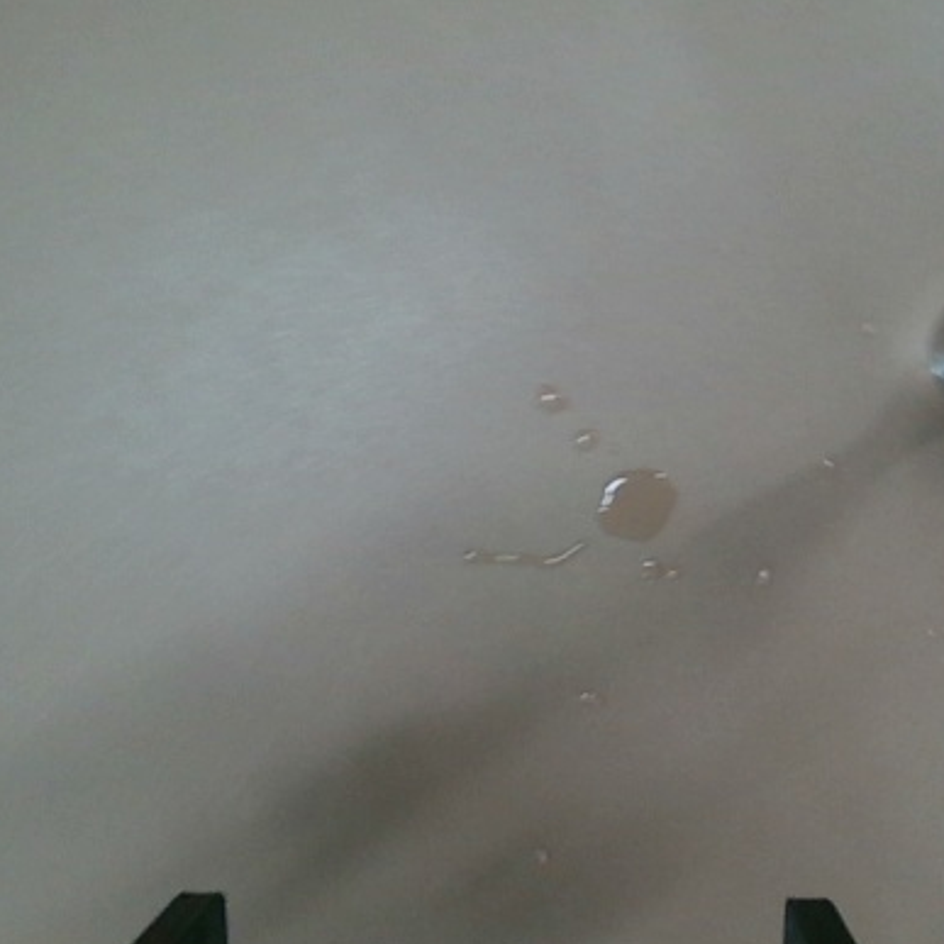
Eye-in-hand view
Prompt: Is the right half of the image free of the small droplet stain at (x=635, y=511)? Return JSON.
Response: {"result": "no"}

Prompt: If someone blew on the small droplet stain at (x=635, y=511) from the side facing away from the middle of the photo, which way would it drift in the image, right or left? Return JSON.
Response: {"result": "left"}

